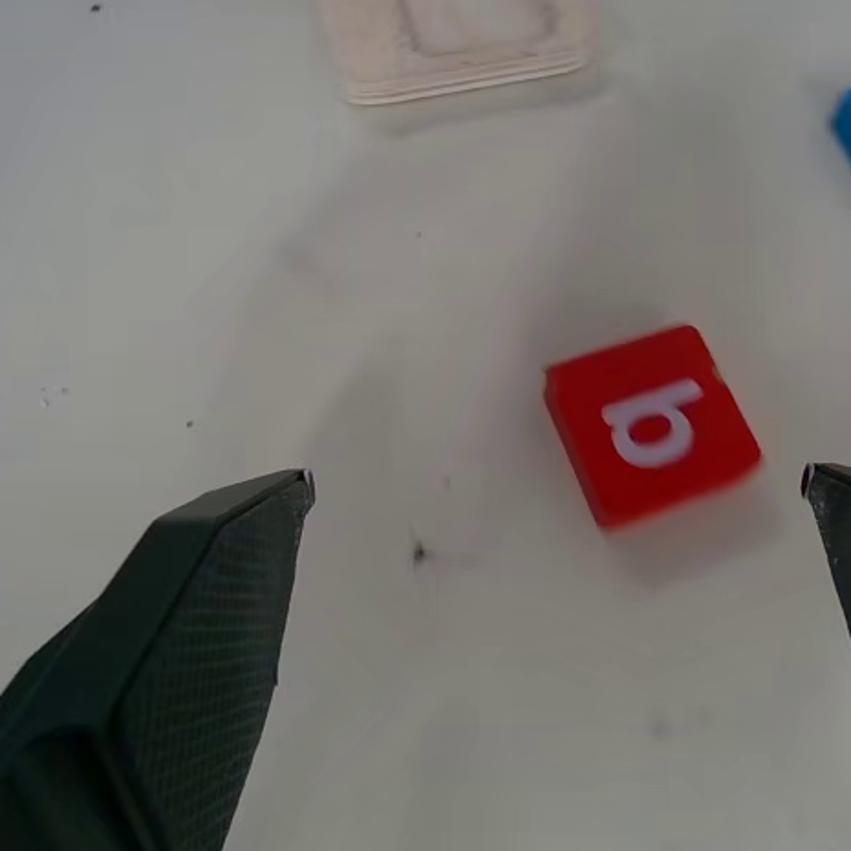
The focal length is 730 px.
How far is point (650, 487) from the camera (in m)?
0.13
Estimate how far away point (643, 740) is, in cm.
12.3
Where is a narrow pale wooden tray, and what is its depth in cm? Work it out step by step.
Pixel: (405, 46)
Endpoints: (335, 48), (590, 48)
Span in pixels = 590 - 335 = 255 px
True span ≈ 6.4 cm
Depth = focal length × true span / span in pixels = 730 × 6.4 / 255 = 18.3 cm
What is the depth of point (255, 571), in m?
0.08
